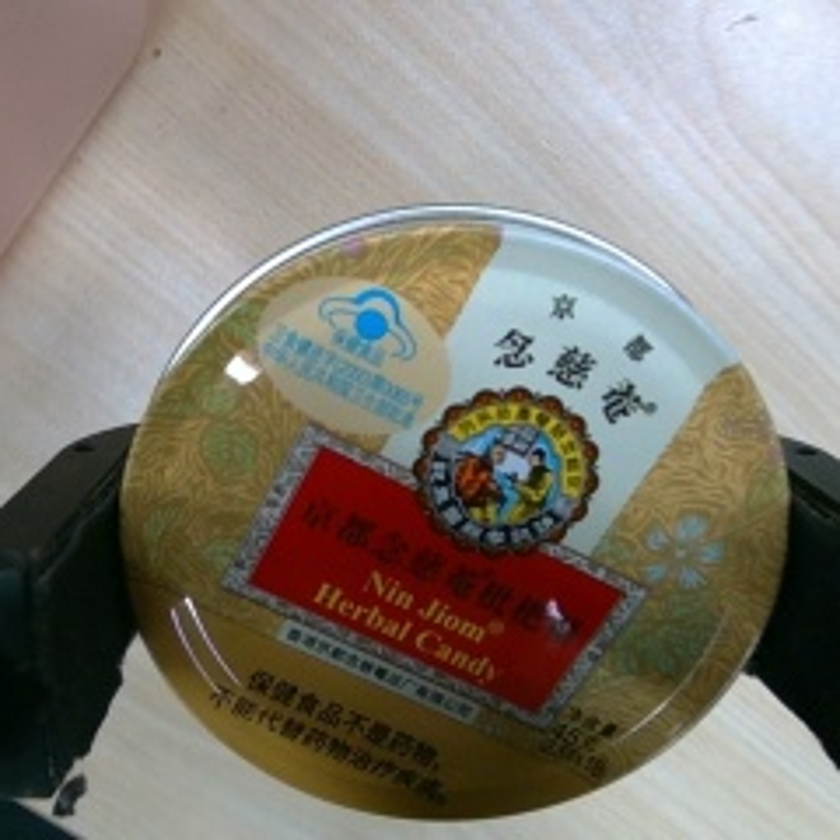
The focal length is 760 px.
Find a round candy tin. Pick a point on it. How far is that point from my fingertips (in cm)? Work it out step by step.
Where the fingertips would meet: pixel (423, 463), depth ≈ 11.2 cm
Round candy tin: pixel (453, 491), depth ≈ 6.7 cm
Forward = object depth - fingertip depth = 6.7 - 11.2 = -4.5 cm
Right of the fingertips ≈ -0.1 cm
Down from the fingertips ≈ 0.0 cm
Total distance = sqrt(forward^2 + right^2 + down^2) = sqrt((-4.5)^2 + (-0.1)^2 + 0.0^2) = 4.5 cm
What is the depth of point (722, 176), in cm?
15.7
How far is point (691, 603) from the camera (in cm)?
7.0
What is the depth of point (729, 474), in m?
0.067
